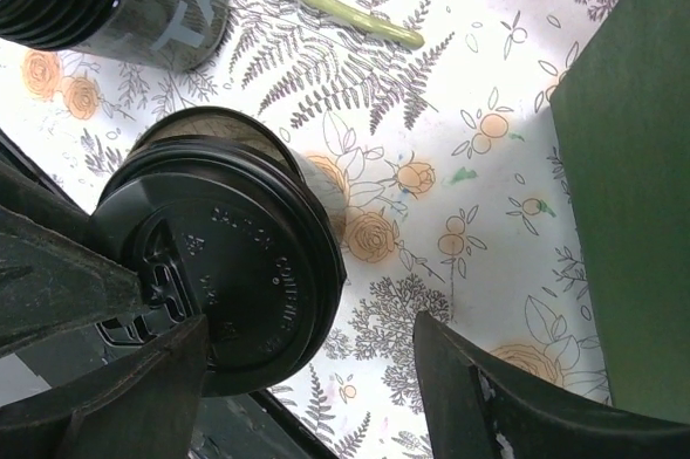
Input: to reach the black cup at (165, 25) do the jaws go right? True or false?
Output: False
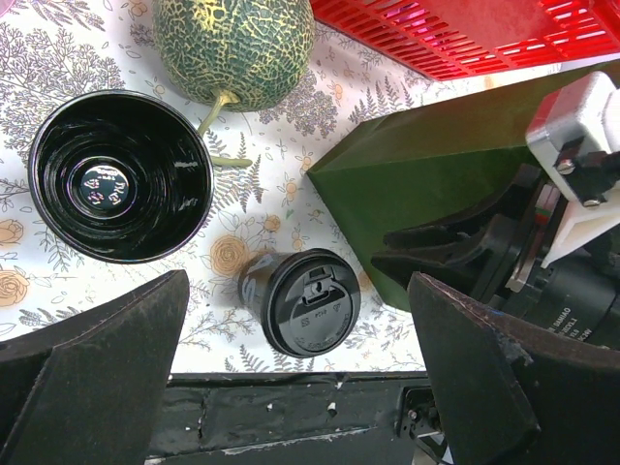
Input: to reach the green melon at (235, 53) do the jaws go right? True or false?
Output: False
